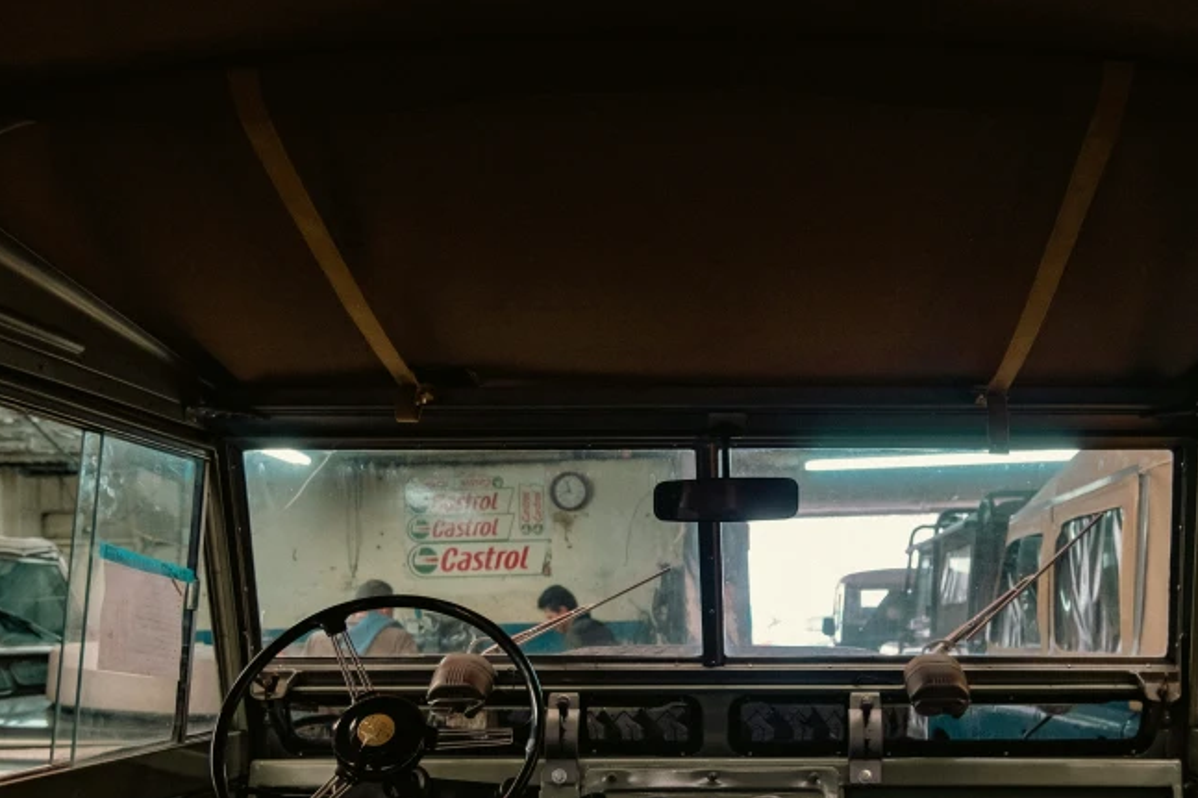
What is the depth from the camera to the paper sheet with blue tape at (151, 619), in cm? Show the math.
Edge pixels: (145, 555), (145, 675)
Actual span across the view ≈ 34.7 cm
Span in pixels = 675 − 555 = 120 px
Focal length ≈ 1120 px
Distance = focal length × actual span / span in pixels = 1120 × 34.7 / 120 = 323.9 cm
